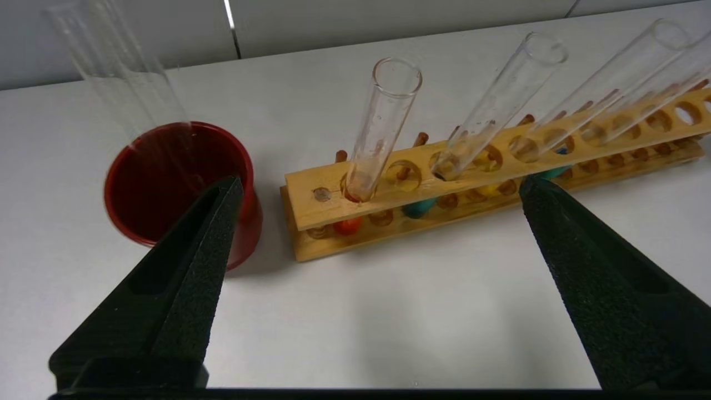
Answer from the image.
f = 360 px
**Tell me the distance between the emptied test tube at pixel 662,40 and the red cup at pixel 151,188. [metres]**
About 0.280m, straight-line.

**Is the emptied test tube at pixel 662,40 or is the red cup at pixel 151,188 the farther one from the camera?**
The red cup is the more distant one.

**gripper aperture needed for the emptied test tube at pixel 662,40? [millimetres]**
Just about 18mm.

